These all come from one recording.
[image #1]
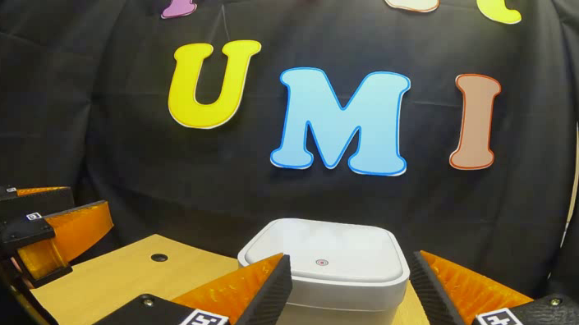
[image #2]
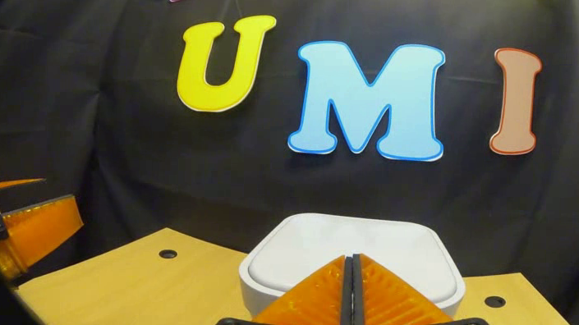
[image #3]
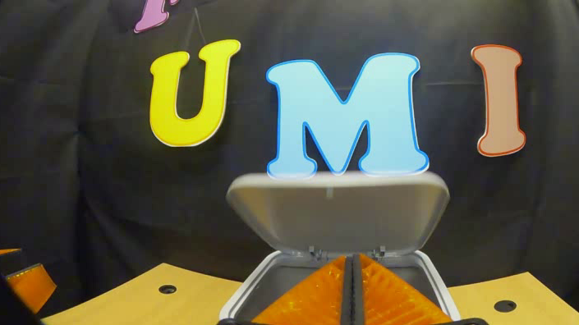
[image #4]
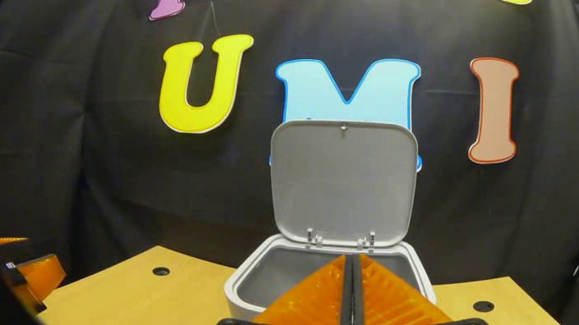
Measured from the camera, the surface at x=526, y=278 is 47.3 cm away.
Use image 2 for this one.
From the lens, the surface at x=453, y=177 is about 50.4 cm away.
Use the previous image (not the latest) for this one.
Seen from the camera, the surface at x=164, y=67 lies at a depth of 65.4 cm.
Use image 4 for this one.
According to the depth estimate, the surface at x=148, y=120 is 71.8 cm from the camera.
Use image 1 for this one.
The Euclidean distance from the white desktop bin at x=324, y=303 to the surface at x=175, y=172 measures 68.6 cm.
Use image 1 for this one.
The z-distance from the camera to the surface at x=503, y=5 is 46.8 cm.
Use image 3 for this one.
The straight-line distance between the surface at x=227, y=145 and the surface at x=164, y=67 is 34.3 cm.
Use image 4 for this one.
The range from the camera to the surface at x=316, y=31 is 56.7 cm.
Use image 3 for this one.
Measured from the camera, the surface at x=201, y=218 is 67.1 cm away.
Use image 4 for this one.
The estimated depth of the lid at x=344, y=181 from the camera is 33.9 cm.
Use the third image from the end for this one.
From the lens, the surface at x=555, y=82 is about 36.2 cm away.
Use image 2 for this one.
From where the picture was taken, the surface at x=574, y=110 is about 34.8 cm away.
